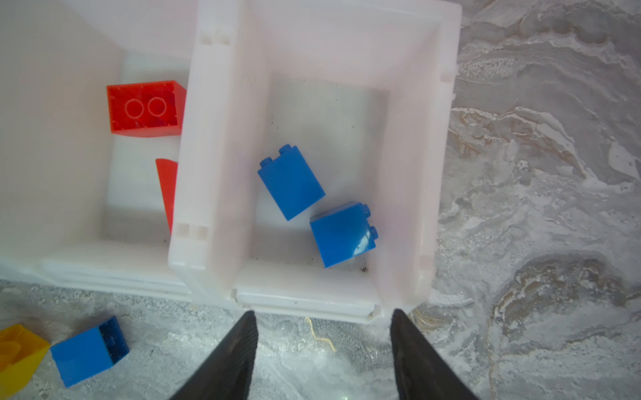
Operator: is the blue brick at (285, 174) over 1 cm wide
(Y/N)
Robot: Y
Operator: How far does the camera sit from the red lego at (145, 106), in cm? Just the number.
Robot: 16.3
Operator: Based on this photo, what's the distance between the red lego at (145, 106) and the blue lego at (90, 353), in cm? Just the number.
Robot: 17.9
